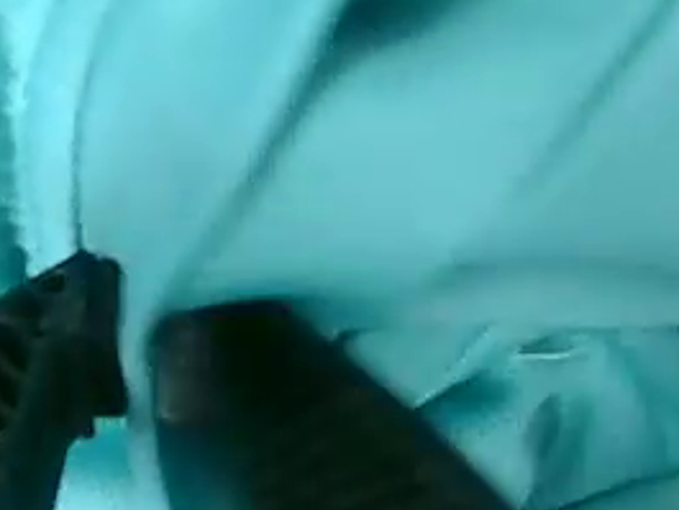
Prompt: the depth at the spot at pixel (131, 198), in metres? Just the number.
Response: 0.127

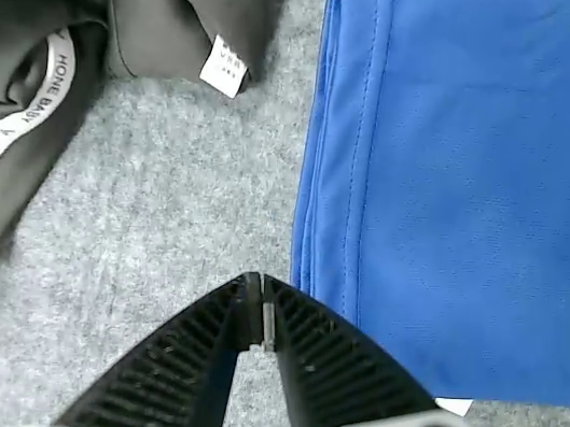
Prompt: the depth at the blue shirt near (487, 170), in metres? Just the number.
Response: 0.183

